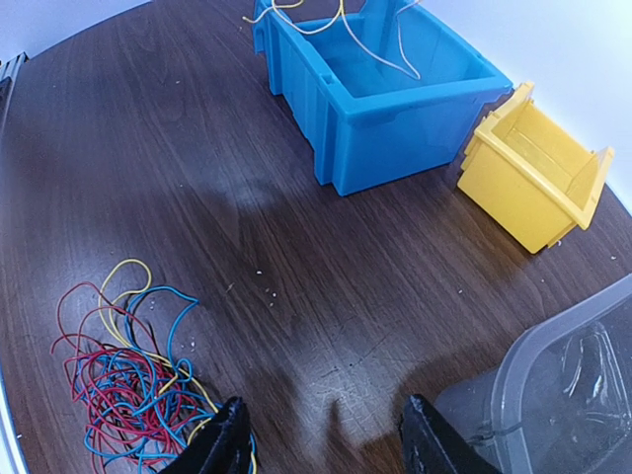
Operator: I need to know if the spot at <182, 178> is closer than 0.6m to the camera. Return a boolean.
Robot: True
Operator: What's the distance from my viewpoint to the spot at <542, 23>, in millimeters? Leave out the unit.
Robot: 329
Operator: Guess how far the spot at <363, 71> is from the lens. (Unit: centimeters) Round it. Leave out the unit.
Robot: 38
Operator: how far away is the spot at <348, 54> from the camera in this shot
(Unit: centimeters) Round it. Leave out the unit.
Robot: 39
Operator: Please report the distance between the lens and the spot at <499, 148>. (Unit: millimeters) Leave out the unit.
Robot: 230
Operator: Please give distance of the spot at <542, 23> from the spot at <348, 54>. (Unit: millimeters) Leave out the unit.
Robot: 286
